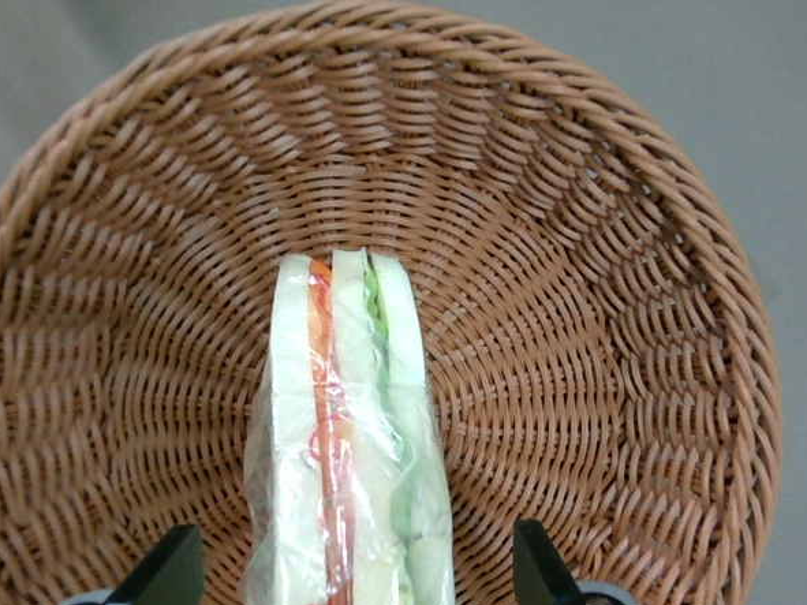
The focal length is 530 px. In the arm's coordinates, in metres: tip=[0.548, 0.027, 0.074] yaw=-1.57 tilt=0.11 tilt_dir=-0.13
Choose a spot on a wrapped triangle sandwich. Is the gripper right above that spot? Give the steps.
Wrapped triangle sandwich: at (350, 466)
Where the gripper would land: (354, 505)
Offset right in the picture ~ 0.000 m
Offset up in the picture ~ 0.018 m
Picture right, in the arm's axes = (cos(yaw), sin(yaw)) = (cos(-1.57), sin(-1.57)) = (0.001, -1.000)
Picture up, in the arm's axes = (-sin(yaw), cos(yaw)) = (1.000, 0.001)
Move = offset right * picture right + offset up * picture up = 0.000 * (0.001, -1.000) + 0.018 * (1.000, 0.001) = (0.018, 0.000) m
New position = tip + move = (0.548, 0.027) + (0.018, 0.000) = (0.566, 0.027) m
Distance to move = sqrt(0.018**2 + 0.000**2) = 0.018 m
Lined up (within 0.02 m)? 0.018 < 0.02, so yes
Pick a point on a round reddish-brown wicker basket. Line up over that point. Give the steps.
Round reddish-brown wicker basket: at (608, 343)
Where the gripper would land: (354, 505)
Offset right in the picture ~ 0.105 m
Offset up in the picture ~ 0.045 m
Picture right, in the arm's axes = (cos(yaw), sin(yaw)) = (cos(-1.57), sin(-1.57)) = (0.001, -1.000)
Picture up, in the arm's axes = (-sin(yaw), cos(yaw)) = (1.000, 0.001)
Move = offset right * picture right + offset up * picture up = 0.105 * (0.001, -1.000) + 0.045 * (1.000, 0.001) = (0.045, -0.105) m
New position = tip + move = (0.548, 0.027) + (0.045, -0.105) = (0.593, -0.078) m
Distance to move = sqrt(0.045**2 + (-0.105)**2) = 0.114 m
Already lined up (within 0.02 m)? 0.114 >= 0.02, so no
